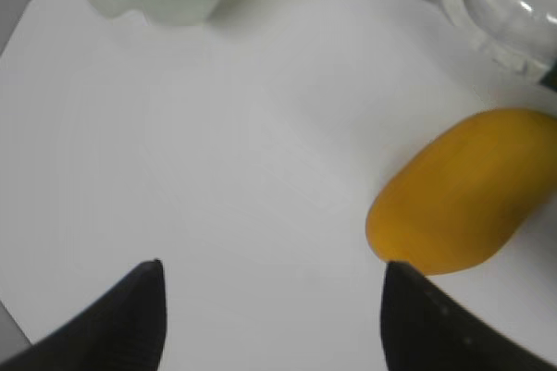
### I need to point straight at the bottle located at 502,6. How much left/right, how much up/down in centimetres? Just the number. Count right and up as positive.
+13.2, +6.8

### my fingertips and the mango: how far apart in centimetres? Just the number.
16.1

### The bottle located at 502,6: still ahead of the fingertips after they advance 31 cm in the direction they face?
no

